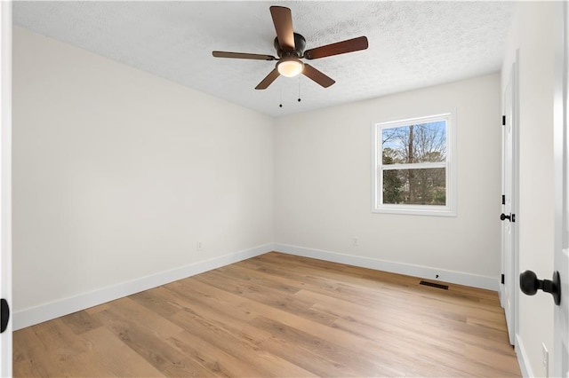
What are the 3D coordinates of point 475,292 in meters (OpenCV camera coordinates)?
(2.21, 1.20, 3.04)

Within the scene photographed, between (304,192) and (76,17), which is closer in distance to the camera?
(76,17)

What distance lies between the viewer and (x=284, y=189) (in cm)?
498

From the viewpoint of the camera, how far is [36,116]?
236cm

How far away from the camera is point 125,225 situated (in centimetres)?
298

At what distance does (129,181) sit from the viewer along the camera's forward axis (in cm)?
302

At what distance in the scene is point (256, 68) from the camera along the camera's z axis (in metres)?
2.98

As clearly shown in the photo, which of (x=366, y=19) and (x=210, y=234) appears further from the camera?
(x=210, y=234)

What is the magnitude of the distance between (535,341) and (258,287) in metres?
2.49

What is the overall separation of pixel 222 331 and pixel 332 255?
2478mm

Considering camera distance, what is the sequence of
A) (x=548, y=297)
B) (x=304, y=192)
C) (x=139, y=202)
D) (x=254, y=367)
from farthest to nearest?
(x=304, y=192) → (x=139, y=202) → (x=254, y=367) → (x=548, y=297)

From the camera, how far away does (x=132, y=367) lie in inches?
70.4

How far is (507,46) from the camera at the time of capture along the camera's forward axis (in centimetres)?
243

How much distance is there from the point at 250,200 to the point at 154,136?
1915 mm

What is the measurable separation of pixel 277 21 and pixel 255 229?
3499 millimetres

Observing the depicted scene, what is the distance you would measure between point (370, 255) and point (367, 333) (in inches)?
73.4

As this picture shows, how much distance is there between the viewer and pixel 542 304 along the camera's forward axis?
4.39 feet

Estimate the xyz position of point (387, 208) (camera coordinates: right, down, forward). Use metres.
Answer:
(1.55, 0.29, 3.94)

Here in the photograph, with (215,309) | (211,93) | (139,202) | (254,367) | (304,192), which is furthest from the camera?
(304,192)

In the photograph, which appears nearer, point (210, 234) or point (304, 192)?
point (210, 234)

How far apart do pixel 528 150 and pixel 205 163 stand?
11.4 feet

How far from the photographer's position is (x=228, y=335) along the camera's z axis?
7.09ft

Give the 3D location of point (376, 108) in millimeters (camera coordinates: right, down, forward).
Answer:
(1374, -1201, 3910)
